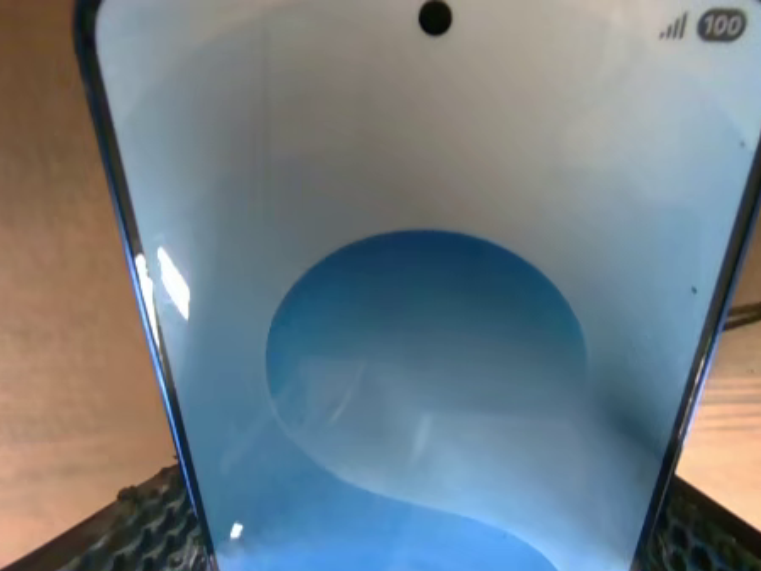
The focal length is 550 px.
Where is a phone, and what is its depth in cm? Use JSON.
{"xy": [439, 183], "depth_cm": 6.3}
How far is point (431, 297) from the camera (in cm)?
7.0
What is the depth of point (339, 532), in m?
0.086
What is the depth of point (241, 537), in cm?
8.7
